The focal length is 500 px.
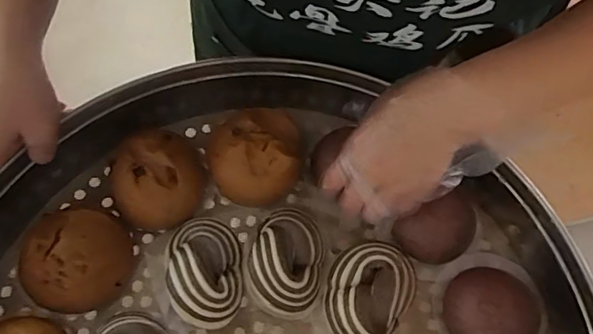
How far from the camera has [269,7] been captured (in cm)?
35.2

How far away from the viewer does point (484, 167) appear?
39.0cm

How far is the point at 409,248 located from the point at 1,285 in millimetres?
365

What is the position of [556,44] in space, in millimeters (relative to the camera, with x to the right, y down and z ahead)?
(171, -81, 332)

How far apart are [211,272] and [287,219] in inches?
3.14

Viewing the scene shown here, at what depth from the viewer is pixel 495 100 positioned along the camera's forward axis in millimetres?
353

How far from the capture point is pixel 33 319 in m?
0.406

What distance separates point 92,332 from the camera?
42.6 centimetres

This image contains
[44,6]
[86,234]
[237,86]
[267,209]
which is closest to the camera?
[44,6]

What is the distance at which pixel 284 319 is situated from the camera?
0.446m

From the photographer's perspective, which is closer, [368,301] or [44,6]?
[44,6]

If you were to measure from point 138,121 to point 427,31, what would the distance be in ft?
0.989

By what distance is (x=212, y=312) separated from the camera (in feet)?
1.317

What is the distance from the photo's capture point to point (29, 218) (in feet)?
1.503

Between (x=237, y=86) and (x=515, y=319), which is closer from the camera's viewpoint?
(x=515, y=319)

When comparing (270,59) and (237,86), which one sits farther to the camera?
(237,86)

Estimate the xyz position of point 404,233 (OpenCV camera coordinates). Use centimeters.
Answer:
(9.7, 6.0, 44.9)

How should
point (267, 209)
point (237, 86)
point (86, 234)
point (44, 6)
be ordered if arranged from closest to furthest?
point (44, 6) → point (86, 234) → point (267, 209) → point (237, 86)

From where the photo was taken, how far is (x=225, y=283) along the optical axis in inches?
16.52

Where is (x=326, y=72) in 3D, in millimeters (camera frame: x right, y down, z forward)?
(26, -82, 432)

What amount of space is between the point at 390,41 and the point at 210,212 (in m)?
0.232

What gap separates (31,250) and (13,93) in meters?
0.127

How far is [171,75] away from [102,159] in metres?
0.128
